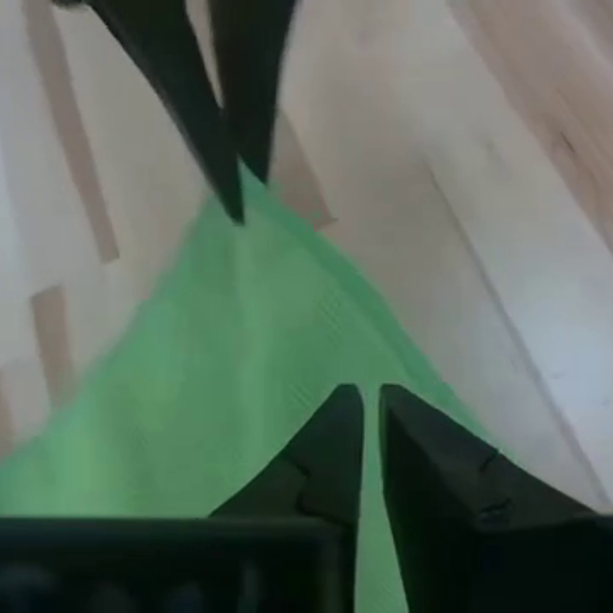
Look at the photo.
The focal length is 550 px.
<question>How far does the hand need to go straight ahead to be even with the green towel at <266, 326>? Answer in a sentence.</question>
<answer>The forward distance from the fingertips along the gripper's axis to the green towel at <266, 326> is 9.6 cm.</answer>
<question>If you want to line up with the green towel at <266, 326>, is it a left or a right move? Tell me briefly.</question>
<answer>The green towel at <266, 326> lies to the gripper's left.</answer>
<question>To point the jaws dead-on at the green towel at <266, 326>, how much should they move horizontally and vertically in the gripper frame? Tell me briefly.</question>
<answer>Shift 2.9 cm left and 2.3 cm down.</answer>
